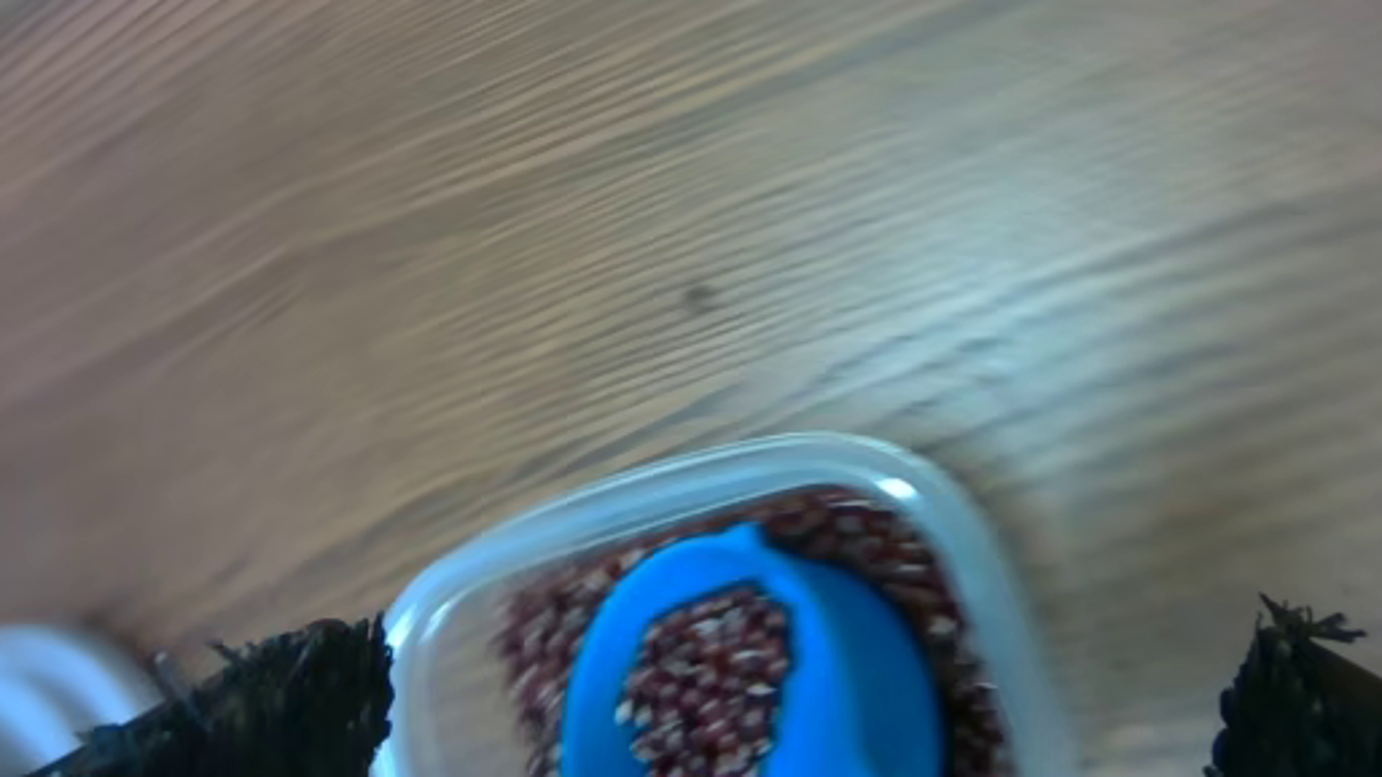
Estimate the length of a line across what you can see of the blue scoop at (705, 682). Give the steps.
Real size ≈ 8.9 cm
Edges: (571, 682), (931, 682)
Size in pixels = 931 - 571 = 360 px
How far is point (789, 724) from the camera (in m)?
0.224
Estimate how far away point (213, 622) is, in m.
0.320
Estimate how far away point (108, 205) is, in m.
0.346
